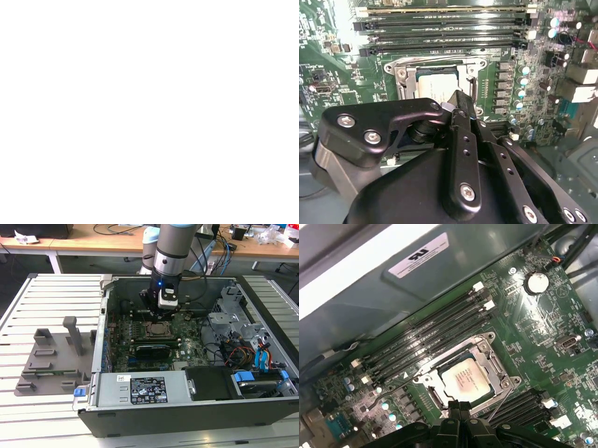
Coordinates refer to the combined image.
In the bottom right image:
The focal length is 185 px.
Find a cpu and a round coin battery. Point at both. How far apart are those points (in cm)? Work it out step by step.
Cpu: at (466, 380), depth ≈ 19.7 cm
Round coin battery: at (536, 282), depth ≈ 18.4 cm
Gap across the image ≈ 12.4 cm
Depth gap = 19.7 - 18.4 = 1.3 cm
Straight-line distance = sqrt(gap across the image^2 + depth gap^2) = sqrt(12.4^2 + 1.3^2) = 12.5 cm
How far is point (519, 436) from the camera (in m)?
0.101
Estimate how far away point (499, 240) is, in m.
0.134
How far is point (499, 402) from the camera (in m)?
0.205
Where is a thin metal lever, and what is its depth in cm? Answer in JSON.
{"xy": [501, 402], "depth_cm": 20.5}
